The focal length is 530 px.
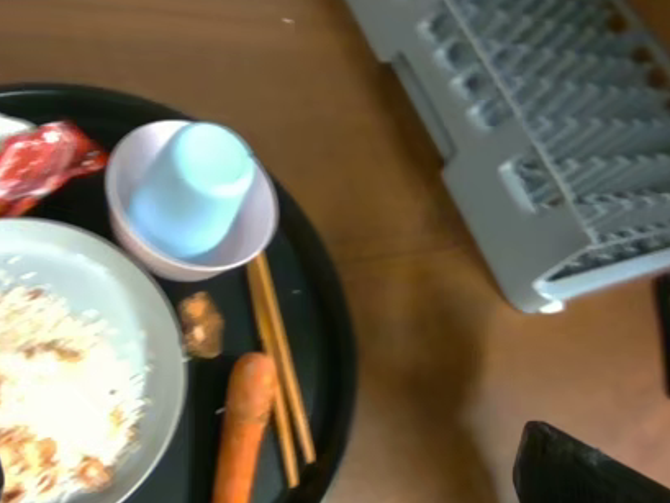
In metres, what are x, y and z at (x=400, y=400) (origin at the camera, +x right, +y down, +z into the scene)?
(0.051, 0.121, 0.438)

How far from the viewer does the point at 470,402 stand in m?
0.478

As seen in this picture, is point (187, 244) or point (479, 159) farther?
point (479, 159)

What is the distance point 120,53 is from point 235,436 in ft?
1.115

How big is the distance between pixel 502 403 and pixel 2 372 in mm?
409

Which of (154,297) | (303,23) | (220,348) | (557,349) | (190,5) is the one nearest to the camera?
(154,297)

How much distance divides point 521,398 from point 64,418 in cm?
40.0

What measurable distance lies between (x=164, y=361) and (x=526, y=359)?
0.365 m

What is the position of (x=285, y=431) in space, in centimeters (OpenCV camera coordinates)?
(-3.4, 12.3, 35.9)

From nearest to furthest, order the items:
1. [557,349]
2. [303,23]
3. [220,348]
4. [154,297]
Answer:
1. [154,297]
2. [220,348]
3. [557,349]
4. [303,23]

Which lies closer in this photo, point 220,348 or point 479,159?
point 220,348

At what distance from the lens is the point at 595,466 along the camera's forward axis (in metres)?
0.079

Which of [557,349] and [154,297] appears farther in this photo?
[557,349]

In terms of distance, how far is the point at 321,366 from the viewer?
40.6 cm

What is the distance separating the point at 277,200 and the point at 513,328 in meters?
0.278

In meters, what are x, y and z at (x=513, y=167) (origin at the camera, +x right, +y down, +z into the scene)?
(0.175, -0.083, 0.561)

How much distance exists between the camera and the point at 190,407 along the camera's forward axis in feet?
1.105

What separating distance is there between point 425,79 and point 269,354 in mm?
386

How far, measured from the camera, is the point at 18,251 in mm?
311

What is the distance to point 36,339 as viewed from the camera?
0.951 ft

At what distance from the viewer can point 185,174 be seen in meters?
0.316

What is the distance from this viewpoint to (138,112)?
1.339 feet

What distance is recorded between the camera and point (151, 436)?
1.015 ft
